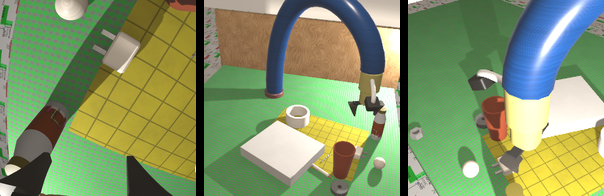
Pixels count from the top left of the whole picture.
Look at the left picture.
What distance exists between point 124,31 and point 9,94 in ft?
0.675

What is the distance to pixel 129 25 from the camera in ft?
0.693

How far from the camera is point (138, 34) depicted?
215 millimetres

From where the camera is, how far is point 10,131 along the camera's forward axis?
307 mm

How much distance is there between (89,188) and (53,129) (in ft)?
0.663

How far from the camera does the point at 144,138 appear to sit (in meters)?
0.275

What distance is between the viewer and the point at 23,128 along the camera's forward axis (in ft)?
0.983

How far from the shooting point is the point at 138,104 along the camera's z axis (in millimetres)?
253

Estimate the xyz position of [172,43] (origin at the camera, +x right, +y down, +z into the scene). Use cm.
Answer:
(9.6, -7.3, 21.2)

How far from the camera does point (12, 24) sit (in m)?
1.119

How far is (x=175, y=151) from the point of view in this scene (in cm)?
28.0

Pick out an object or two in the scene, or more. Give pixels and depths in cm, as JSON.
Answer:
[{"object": "charger", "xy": [118, 50], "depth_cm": 20.3}, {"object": "ball", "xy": [71, 8], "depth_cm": 17.8}, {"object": "bottle", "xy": [39, 136], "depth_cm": 19.0}]

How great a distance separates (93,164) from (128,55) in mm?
207

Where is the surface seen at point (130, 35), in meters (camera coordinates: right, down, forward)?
(0.041, -0.081, 0.216)

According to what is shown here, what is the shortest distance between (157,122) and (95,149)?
0.114m
